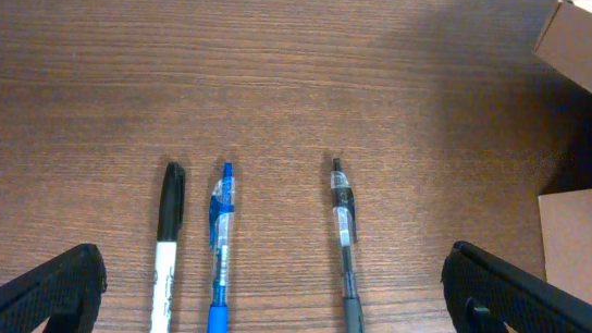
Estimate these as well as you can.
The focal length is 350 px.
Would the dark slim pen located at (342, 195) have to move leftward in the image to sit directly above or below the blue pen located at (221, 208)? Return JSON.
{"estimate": "yes"}
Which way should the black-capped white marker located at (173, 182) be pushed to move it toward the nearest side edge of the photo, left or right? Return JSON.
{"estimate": "left"}
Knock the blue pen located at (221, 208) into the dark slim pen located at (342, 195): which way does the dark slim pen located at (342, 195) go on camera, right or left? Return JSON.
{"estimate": "right"}
